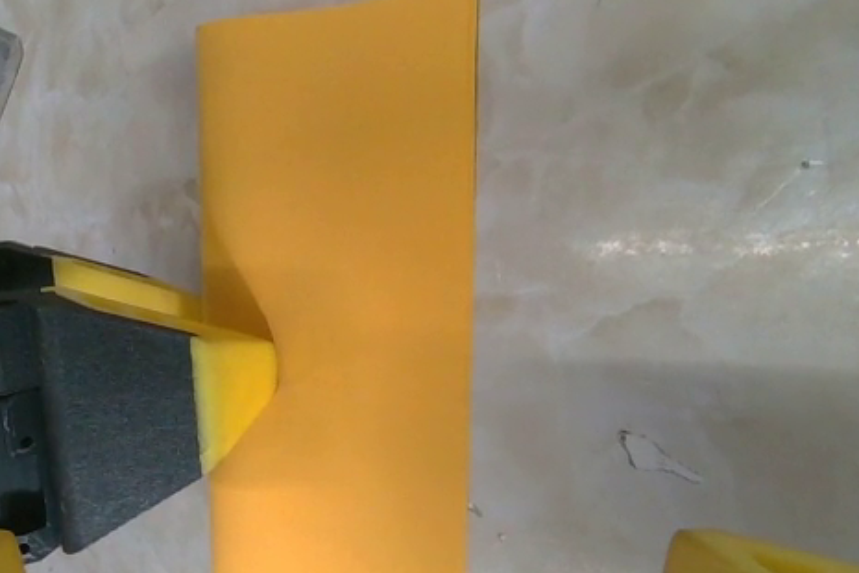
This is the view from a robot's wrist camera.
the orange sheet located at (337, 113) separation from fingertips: 132 mm
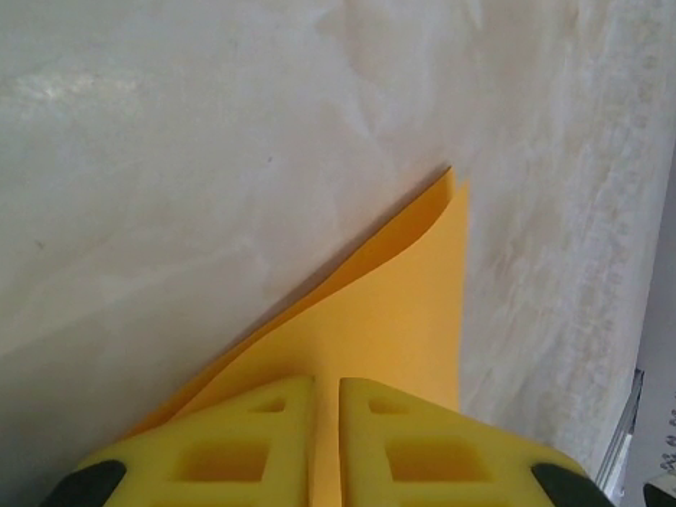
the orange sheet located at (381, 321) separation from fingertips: 26 mm
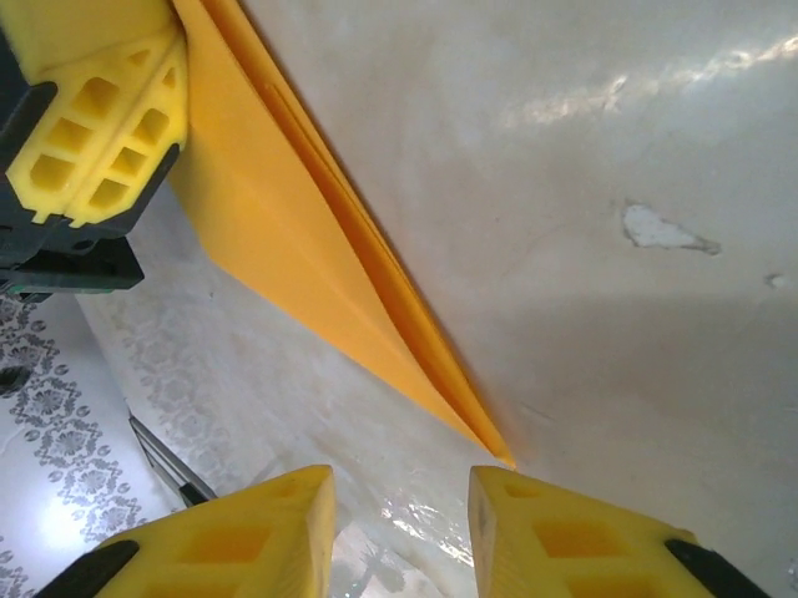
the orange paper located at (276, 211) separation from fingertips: 78 mm
